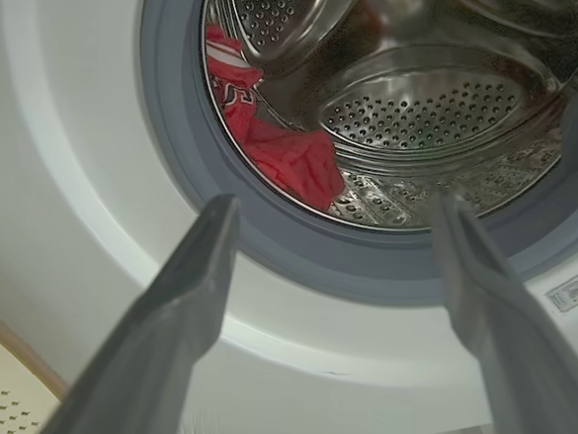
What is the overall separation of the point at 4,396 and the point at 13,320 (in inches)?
3.43

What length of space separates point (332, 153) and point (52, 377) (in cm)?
34.2

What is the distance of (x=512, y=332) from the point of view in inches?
2.87

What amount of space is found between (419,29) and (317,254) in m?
0.39

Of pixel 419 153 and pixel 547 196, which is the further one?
pixel 419 153

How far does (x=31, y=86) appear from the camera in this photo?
0.35 metres

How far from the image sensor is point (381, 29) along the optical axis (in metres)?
0.64

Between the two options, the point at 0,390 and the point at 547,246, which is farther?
the point at 0,390

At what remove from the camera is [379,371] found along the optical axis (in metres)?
0.44

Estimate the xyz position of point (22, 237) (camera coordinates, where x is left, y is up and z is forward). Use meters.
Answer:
(0.218, -0.016, 0.428)

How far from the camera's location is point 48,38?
0.34 metres

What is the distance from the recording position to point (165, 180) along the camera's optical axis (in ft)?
1.27

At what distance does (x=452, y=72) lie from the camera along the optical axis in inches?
25.98

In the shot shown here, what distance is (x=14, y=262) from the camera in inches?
17.69

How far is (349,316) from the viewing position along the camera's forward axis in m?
0.42

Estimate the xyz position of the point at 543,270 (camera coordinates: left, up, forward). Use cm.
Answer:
(-19.1, -4.1, 35.3)

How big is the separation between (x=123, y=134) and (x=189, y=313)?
12.30 inches

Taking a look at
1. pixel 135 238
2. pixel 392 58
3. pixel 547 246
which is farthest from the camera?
pixel 392 58

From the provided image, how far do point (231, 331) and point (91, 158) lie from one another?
18.6 cm

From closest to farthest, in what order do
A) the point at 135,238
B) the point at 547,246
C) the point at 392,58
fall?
the point at 547,246 → the point at 135,238 → the point at 392,58

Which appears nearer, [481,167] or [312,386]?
[312,386]

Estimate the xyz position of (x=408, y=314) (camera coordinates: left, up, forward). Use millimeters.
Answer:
(-100, -83, 410)

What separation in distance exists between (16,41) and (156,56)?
0.09 m
